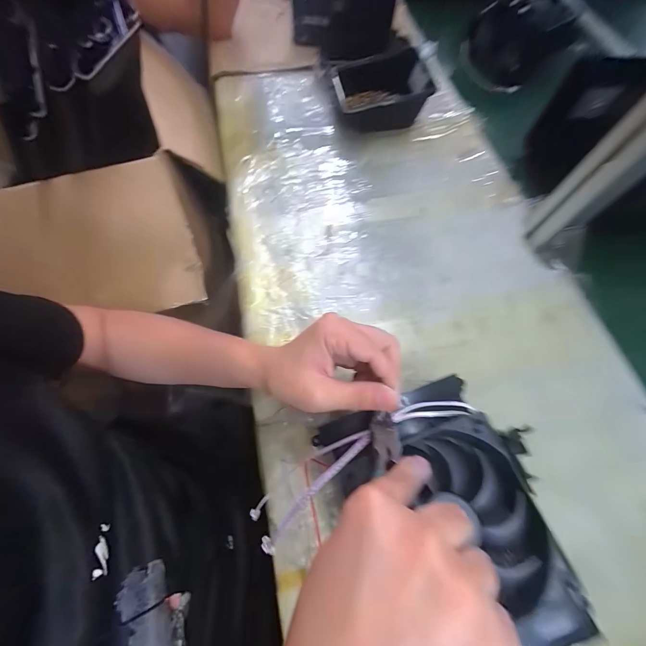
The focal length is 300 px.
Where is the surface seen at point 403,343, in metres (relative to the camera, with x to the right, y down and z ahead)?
(0.092, 0.023, 0.348)

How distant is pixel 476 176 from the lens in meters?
0.452

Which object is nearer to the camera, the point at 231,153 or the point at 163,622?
the point at 163,622

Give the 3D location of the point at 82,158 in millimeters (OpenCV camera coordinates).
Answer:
(-353, -241, 446)

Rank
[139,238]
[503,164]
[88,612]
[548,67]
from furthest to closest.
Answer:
[548,67], [503,164], [139,238], [88,612]

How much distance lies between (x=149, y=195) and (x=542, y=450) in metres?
0.547

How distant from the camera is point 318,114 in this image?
1.663 feet

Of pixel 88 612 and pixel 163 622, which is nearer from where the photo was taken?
pixel 88 612

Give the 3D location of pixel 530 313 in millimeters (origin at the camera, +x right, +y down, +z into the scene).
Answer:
(252, -11, 368)

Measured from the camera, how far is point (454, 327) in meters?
0.361

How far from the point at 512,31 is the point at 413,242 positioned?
0.540m

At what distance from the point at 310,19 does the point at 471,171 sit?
397 mm

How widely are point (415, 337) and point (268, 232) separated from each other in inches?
9.13

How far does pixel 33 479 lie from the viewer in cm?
17.7

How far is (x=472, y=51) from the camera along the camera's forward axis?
61.5 centimetres

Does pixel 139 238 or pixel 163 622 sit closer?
pixel 163 622

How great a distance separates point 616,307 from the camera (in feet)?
2.293

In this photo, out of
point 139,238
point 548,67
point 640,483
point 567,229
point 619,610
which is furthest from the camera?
point 548,67

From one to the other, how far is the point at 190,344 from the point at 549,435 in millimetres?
380

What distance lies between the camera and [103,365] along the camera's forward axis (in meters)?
0.338

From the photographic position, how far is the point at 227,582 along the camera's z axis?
1.238 feet

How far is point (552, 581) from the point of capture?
0.193m
